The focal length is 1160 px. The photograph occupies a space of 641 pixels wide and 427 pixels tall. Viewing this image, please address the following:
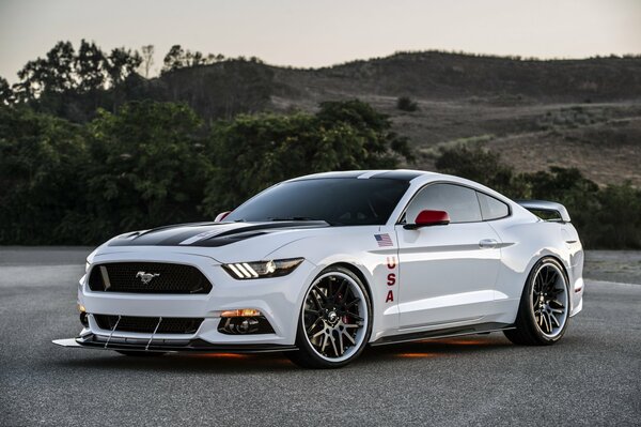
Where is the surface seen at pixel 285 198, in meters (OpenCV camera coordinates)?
(-0.30, -0.13, 10.06)

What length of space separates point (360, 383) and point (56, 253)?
33441 millimetres

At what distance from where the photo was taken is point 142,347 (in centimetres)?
841

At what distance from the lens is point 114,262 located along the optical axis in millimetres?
8625

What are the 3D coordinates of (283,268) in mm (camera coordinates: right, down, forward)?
(-264, 390, 8328)

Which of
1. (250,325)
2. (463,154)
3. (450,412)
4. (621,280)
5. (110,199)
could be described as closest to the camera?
(450,412)

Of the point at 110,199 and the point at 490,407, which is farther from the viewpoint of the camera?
the point at 110,199

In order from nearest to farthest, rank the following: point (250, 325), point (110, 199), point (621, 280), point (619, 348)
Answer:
point (250, 325) → point (619, 348) → point (621, 280) → point (110, 199)

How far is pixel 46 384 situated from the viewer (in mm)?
7918

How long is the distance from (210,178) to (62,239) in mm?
7173

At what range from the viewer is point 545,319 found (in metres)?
10.7

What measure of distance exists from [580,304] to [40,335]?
5355 mm

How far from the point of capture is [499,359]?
962 cm

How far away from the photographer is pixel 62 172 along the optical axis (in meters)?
53.3

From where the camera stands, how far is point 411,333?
9.32m

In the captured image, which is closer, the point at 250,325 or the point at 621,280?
the point at 250,325

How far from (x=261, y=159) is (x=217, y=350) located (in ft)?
129

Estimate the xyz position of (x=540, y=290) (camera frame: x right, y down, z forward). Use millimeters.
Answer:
(2024, 709, 10727)

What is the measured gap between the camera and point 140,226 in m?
51.3

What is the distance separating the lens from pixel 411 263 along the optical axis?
30.2ft

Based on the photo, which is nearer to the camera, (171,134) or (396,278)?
(396,278)

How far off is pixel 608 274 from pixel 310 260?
18.8 meters

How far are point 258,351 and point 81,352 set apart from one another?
241 cm
